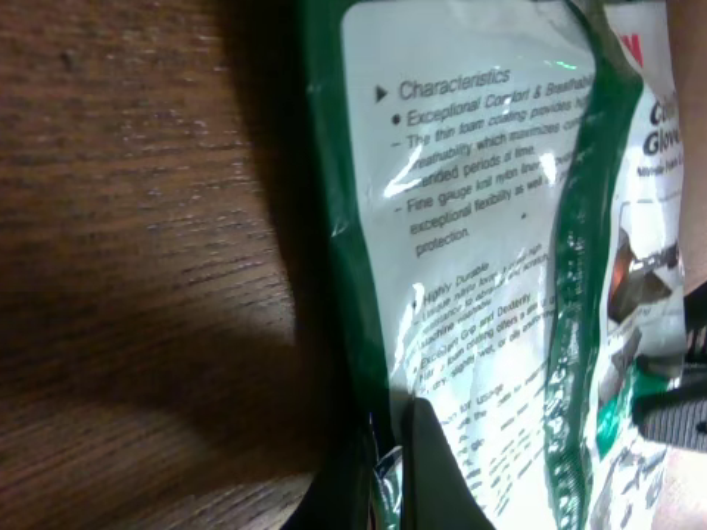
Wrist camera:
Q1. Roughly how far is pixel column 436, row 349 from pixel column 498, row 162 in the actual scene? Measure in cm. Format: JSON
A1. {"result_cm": 4.3}

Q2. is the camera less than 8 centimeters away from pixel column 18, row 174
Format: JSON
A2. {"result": true}

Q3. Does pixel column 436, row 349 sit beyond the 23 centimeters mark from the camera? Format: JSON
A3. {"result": false}

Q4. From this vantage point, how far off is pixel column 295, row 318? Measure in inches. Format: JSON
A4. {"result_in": 3.3}

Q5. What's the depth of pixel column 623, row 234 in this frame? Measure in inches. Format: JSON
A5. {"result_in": 5.7}

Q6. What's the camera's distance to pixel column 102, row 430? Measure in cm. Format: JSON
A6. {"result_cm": 6.7}

